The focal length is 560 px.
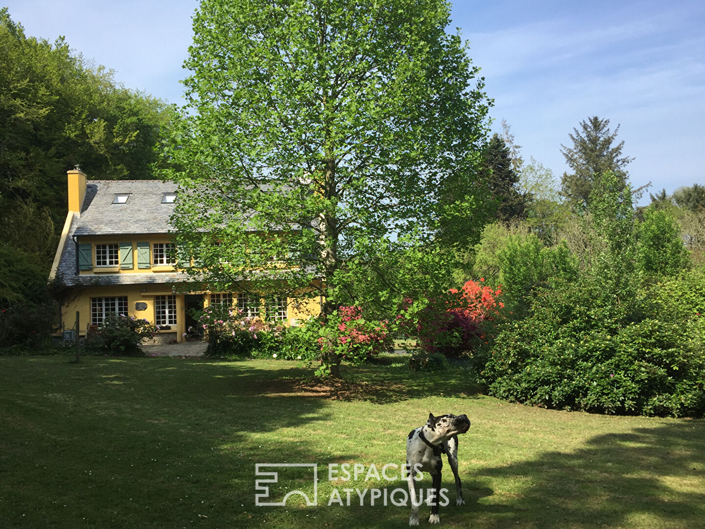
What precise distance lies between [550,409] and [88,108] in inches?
1463

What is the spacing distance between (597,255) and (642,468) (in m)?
7.80

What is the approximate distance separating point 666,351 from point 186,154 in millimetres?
11677

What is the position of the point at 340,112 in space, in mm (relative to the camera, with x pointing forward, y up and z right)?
(12805, 3497, -276)

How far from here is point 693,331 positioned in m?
12.5

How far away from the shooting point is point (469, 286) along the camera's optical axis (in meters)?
22.4

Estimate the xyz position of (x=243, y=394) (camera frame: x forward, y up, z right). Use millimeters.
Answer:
(14125, -3298, -2764)

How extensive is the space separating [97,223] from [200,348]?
30.0 ft

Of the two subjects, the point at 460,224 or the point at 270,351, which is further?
the point at 270,351

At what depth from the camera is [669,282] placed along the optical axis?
17.0 m

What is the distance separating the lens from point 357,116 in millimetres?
12625

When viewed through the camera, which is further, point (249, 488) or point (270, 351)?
point (270, 351)

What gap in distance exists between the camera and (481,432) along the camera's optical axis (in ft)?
33.5

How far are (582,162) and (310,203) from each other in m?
52.8

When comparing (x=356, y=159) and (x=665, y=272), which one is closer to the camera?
(x=356, y=159)

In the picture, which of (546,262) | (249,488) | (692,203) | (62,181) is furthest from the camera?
(692,203)

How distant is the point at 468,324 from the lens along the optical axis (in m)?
19.9

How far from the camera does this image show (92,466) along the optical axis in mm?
7535

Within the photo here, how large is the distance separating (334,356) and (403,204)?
447 cm

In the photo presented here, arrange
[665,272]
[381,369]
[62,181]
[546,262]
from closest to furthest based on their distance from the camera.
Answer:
1. [381,369]
2. [665,272]
3. [546,262]
4. [62,181]

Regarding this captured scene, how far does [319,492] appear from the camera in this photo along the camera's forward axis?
6.73m

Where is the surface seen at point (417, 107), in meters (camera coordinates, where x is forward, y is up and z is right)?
(14.20, 4.00, 1.67)

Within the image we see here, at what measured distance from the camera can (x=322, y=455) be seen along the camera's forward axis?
8328mm
